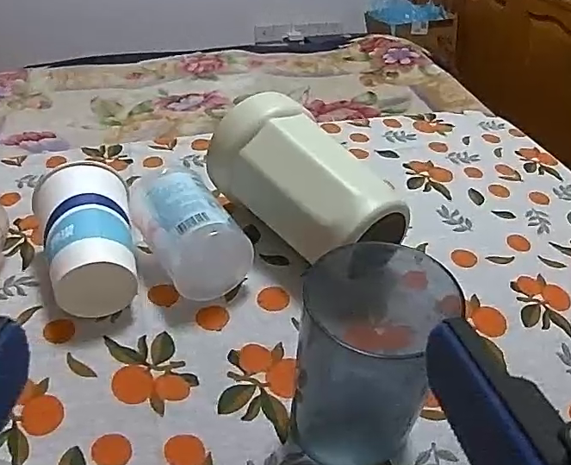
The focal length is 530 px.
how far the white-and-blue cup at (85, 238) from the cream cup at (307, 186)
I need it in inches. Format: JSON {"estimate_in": 5.5}
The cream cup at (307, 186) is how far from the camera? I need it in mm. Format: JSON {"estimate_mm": 329}
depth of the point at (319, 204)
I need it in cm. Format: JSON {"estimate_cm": 32.1}
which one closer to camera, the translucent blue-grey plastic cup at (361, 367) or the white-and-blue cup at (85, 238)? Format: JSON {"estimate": "translucent blue-grey plastic cup"}
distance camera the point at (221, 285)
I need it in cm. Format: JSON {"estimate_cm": 33.3}
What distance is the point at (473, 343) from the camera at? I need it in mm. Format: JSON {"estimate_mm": 104}
